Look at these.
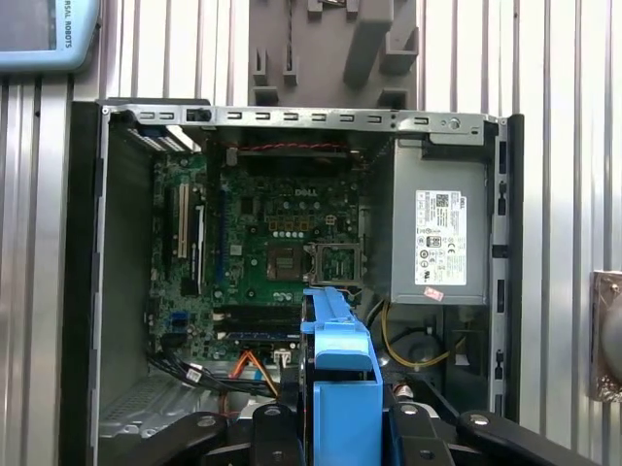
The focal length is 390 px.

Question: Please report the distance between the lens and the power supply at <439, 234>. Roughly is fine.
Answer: That's 32 centimeters.

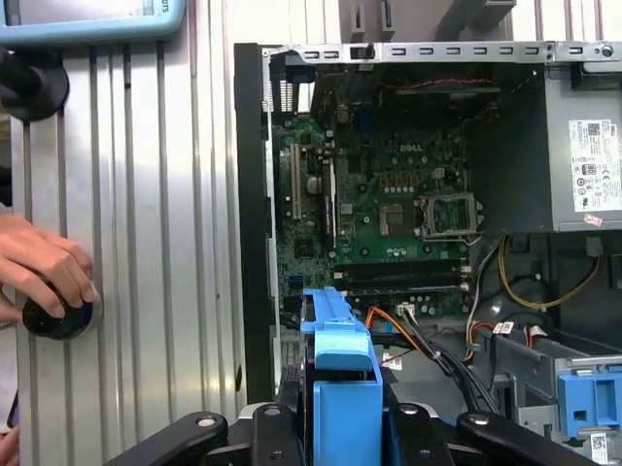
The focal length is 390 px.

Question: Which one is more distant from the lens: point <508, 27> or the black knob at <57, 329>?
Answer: Farther: point <508, 27>

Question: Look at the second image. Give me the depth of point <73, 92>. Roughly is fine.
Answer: Maybe 46 centimeters.

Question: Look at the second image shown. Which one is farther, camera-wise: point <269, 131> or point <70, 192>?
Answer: That would be point <70, 192>.

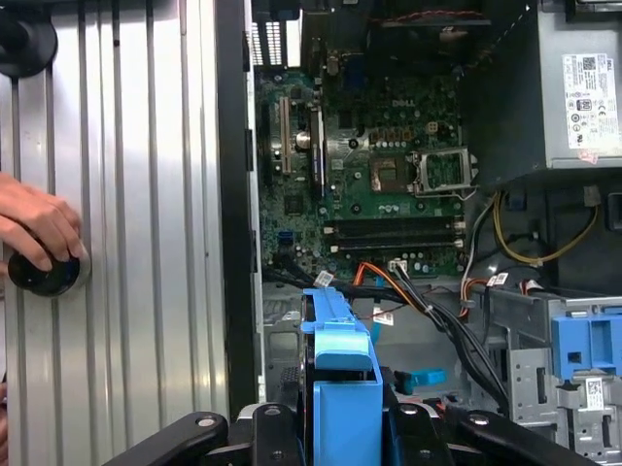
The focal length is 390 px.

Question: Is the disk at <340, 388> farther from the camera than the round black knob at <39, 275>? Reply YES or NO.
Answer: NO.

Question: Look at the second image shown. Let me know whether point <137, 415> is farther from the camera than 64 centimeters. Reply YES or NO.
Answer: NO.

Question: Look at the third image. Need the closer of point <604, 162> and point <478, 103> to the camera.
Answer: I'd say point <604, 162>.

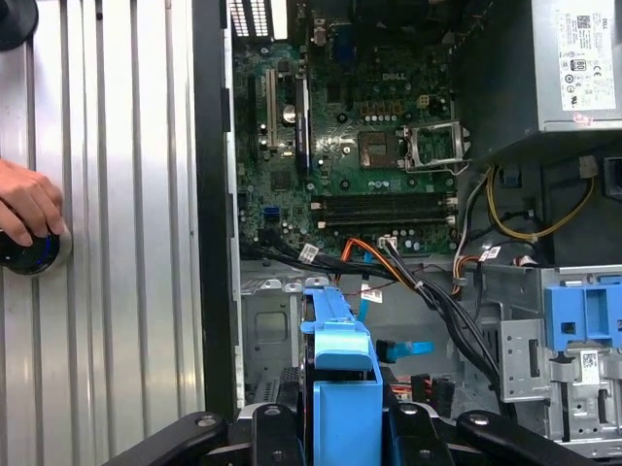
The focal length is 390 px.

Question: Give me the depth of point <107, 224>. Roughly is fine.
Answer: Approximately 44 centimeters.

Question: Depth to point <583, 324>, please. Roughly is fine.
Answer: Its depth is about 28 centimeters.

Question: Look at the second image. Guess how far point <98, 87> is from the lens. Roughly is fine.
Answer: Around 46 centimeters.

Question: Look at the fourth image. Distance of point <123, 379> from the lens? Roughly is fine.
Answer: Somewhere near 43 centimeters.

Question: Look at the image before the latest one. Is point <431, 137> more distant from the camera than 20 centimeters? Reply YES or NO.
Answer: YES.

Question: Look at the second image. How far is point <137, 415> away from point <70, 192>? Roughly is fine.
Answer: approx 28 centimeters

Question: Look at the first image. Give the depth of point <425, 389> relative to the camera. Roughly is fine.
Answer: Maybe 42 centimeters.

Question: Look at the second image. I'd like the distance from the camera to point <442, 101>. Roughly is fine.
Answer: Roughly 34 centimeters.

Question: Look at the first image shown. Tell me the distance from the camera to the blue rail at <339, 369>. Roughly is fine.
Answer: Somewhere near 12 centimeters.

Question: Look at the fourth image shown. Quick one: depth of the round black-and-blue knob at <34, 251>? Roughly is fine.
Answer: Its depth is about 39 centimeters.

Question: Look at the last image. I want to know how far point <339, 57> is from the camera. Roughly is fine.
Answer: Its depth is about 43 centimeters.

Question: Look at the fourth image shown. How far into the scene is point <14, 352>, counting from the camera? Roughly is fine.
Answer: About 43 centimeters.

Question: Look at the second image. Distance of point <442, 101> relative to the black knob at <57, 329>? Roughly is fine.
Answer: They're about 44 centimeters apart.

